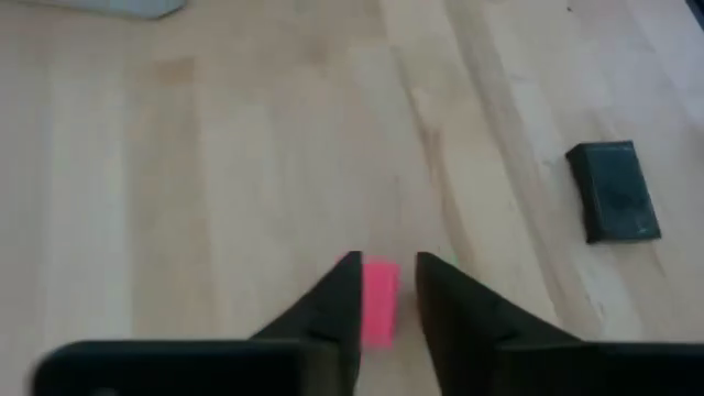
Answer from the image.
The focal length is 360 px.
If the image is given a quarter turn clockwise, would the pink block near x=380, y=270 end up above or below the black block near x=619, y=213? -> above
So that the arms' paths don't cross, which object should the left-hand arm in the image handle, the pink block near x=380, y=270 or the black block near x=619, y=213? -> the pink block
